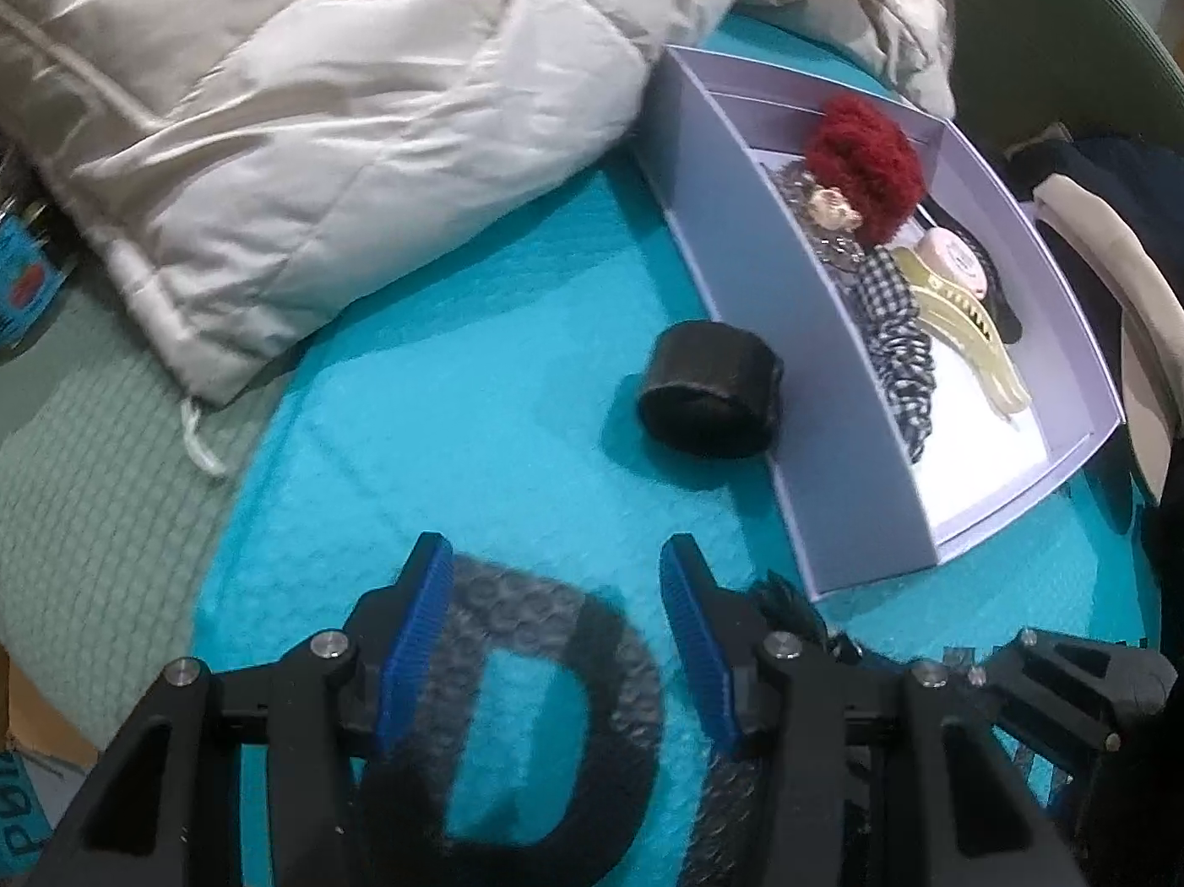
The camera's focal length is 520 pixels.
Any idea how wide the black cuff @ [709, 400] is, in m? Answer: 0.040 m
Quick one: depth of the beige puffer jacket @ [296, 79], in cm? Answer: 12.1 cm
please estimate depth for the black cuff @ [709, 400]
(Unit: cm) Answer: 13.8 cm
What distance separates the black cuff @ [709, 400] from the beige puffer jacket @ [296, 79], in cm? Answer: 15.7 cm
